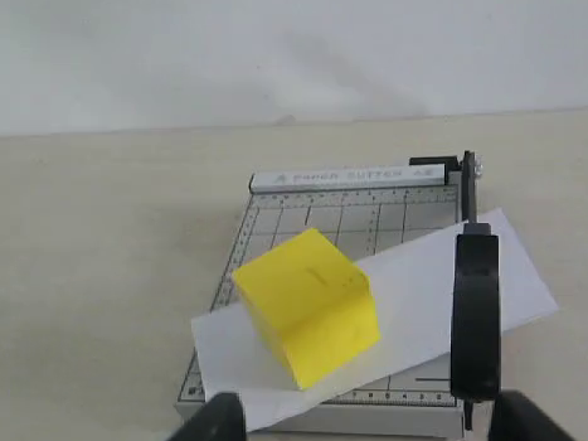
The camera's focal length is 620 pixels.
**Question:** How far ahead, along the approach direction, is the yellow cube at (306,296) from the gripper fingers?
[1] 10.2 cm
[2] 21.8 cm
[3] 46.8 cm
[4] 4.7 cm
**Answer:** [2] 21.8 cm

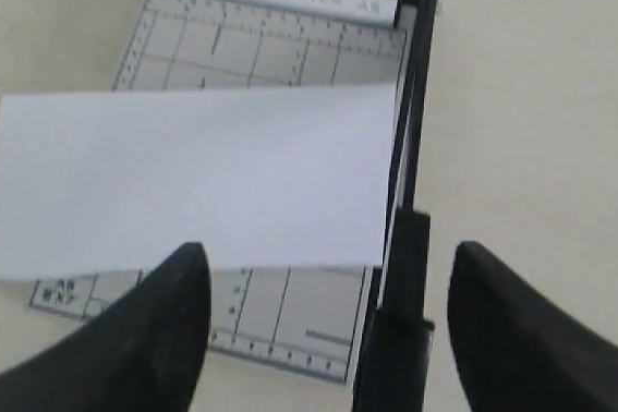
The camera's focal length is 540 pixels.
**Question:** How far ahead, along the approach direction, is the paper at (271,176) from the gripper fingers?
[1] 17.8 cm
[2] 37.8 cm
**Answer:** [1] 17.8 cm

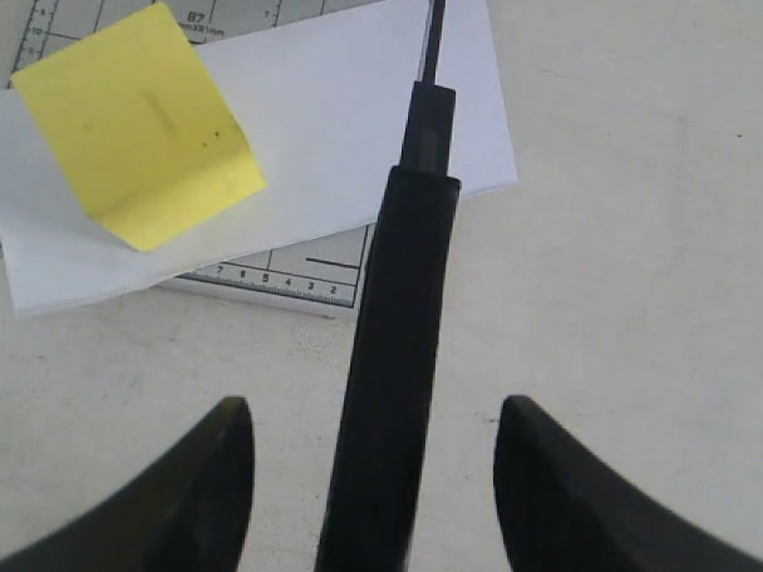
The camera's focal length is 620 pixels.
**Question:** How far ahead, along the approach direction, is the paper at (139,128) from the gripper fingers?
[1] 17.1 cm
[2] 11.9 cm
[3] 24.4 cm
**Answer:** [2] 11.9 cm

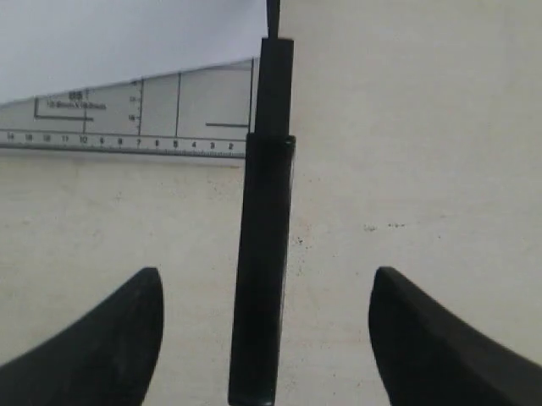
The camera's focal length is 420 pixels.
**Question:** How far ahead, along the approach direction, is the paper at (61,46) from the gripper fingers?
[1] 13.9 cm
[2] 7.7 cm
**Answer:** [1] 13.9 cm

